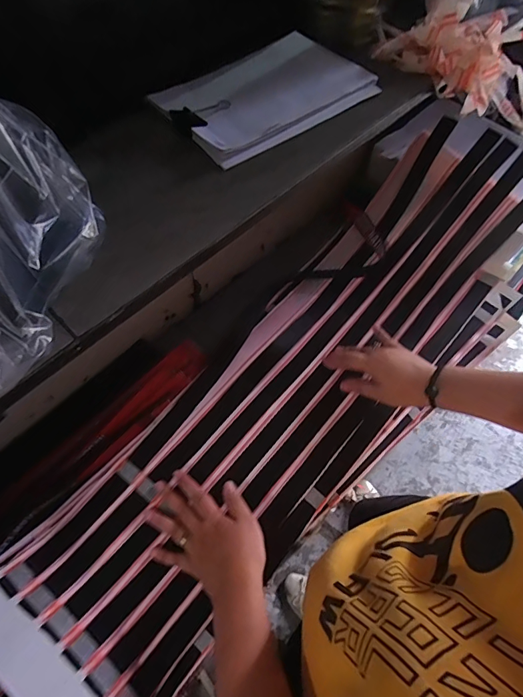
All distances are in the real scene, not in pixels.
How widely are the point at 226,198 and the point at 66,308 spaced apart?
0.175 meters

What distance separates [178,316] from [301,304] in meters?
0.193

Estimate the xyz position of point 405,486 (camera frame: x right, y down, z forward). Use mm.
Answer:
(442, 423, 1283)

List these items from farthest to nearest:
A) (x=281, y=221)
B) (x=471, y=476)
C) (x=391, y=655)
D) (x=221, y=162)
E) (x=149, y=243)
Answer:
(x=471, y=476) → (x=281, y=221) → (x=221, y=162) → (x=149, y=243) → (x=391, y=655)

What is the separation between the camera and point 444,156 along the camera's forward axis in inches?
25.74

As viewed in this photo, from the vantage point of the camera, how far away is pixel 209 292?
658mm

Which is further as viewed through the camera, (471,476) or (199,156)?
(471,476)

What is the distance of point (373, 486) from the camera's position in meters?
1.278

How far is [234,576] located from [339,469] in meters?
0.187

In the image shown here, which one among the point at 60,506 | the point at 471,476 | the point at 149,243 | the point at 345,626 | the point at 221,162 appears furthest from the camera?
the point at 471,476

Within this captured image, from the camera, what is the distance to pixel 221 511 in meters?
0.496

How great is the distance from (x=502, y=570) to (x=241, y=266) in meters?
0.548

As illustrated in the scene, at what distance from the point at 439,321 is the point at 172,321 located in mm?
432

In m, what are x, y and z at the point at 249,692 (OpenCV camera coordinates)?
(-0.010, 0.293, 0.356)

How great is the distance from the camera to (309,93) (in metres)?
0.461

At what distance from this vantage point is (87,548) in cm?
48.8

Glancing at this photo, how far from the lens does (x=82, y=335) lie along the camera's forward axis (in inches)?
12.56

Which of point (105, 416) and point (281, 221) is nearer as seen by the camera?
point (105, 416)

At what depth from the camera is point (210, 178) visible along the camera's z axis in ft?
1.338

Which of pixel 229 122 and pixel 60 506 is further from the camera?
pixel 60 506

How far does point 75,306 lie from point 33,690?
36.3cm

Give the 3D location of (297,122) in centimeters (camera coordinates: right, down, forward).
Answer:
(3.8, -23.6, 43.6)

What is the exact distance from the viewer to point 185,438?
552 millimetres
